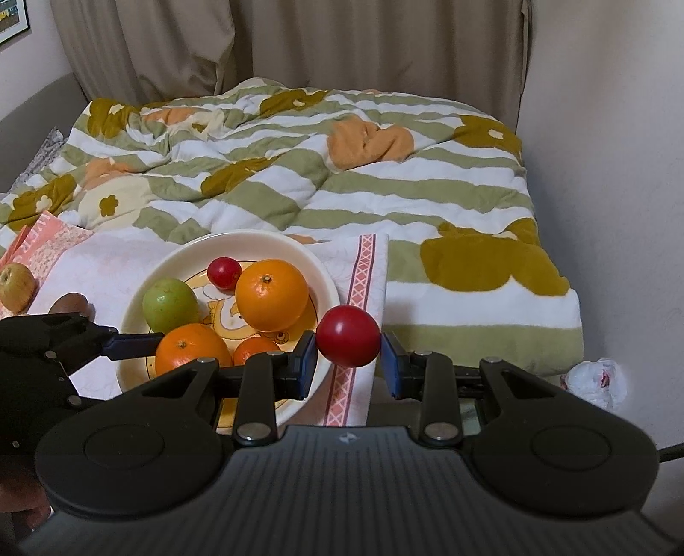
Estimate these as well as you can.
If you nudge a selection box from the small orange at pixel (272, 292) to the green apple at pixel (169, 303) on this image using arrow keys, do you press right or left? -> left
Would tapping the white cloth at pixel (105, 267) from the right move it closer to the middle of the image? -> no
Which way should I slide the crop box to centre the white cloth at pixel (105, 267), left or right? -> left
